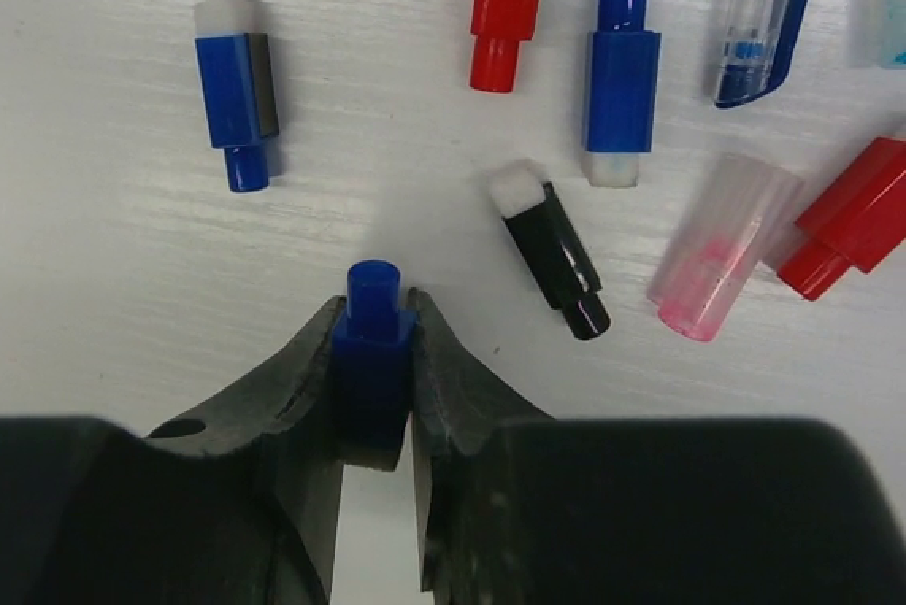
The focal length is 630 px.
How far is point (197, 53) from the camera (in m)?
0.126
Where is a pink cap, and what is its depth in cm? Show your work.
Location: (727, 235)
Endpoints: (673, 329), (771, 166)
Apparent size = √((771 - 673)² + (329 - 166)²) = 190 px
True size ≈ 3.8 cm
Depth = focal length × true size / apparent size = 630 × 3.8 / 190 = 12.6 cm
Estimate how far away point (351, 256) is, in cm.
14.8
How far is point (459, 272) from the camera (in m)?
0.145
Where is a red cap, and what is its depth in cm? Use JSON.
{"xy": [854, 224], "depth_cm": 11.9}
